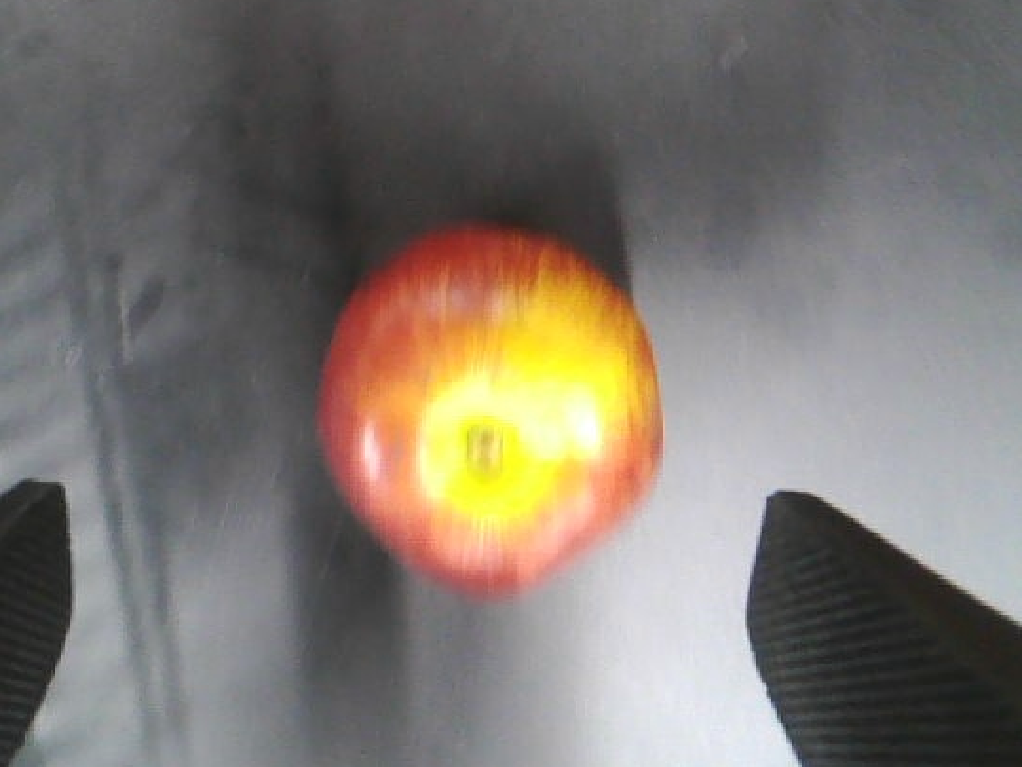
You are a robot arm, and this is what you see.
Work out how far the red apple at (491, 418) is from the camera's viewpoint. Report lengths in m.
Looks like 0.177 meters.
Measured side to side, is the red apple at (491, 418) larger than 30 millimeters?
yes
